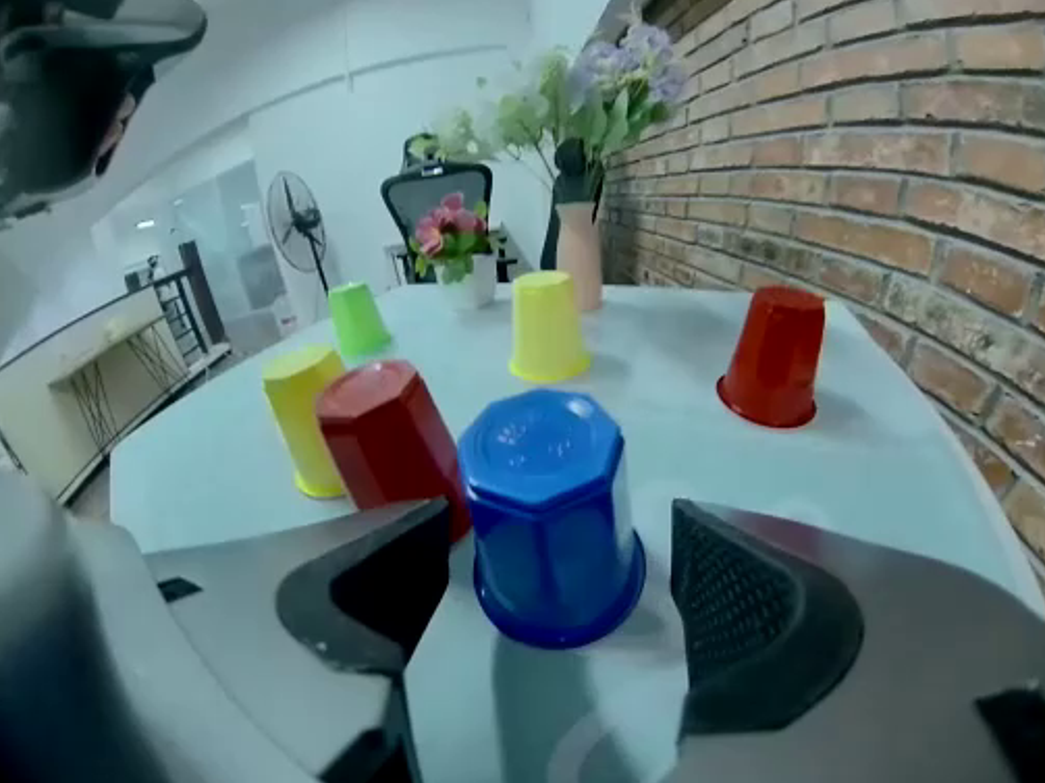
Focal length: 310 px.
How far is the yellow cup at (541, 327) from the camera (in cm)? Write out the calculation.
Actual size ≈ 5.1 cm
Opposite edges: (514, 327), (578, 327)
Size in the image = 578 - 514 = 64 px
Depth = focal length · actual size / size in the image = 310 · 5.1 / 64 = 24.7 cm
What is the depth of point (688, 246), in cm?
76.3
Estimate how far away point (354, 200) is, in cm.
214.6
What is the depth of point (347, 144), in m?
1.95
